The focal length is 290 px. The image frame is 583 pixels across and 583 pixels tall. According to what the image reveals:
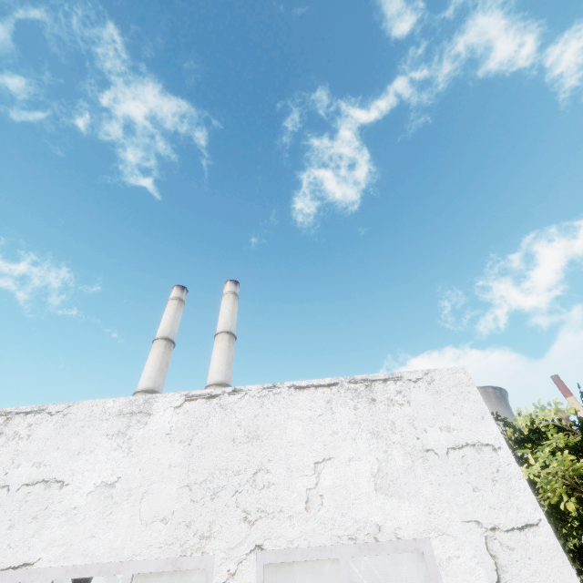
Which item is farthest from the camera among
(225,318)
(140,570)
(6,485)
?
(225,318)

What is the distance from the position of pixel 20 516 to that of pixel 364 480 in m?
6.15

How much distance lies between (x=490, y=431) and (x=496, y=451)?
347 millimetres

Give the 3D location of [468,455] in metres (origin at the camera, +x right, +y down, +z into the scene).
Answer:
(3.18, 2.94, 5.23)

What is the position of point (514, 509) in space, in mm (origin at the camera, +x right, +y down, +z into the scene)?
(3555, 3482, 4652)

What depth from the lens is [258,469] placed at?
17.6ft

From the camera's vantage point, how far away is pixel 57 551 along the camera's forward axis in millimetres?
4793

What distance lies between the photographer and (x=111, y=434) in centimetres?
605

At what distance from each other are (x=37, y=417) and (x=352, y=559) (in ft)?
65.1

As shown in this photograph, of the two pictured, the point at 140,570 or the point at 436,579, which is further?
the point at 140,570

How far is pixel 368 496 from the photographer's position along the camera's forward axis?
16.2ft

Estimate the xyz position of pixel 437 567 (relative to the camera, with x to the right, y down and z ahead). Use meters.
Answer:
(2.16, 4.08, 4.30)

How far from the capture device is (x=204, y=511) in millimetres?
4996

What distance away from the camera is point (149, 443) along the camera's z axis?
5.87 meters

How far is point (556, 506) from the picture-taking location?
9656 mm

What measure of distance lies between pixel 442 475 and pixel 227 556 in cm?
378

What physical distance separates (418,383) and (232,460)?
408cm

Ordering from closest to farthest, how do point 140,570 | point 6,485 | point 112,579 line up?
point 140,570, point 6,485, point 112,579

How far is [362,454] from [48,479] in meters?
5.97

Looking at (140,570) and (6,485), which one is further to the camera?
(6,485)

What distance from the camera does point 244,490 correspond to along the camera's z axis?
16.9ft

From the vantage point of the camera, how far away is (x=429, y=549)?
14.6 ft

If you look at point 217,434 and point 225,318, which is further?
point 225,318
